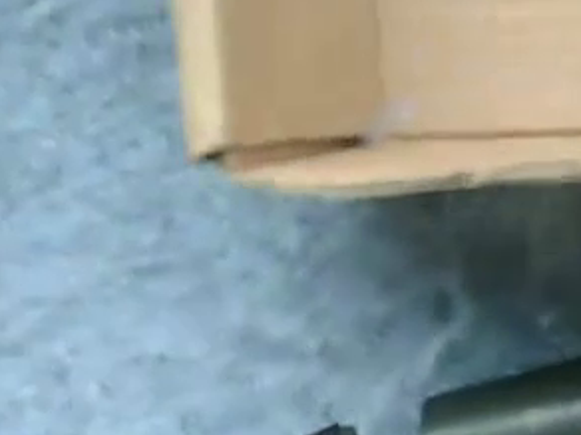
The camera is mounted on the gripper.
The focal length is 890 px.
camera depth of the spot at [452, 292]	5.5 in
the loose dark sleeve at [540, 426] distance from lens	4.8 in
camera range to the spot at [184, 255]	6.2 in
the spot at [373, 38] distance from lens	5.3 in
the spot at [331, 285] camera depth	5.8 in
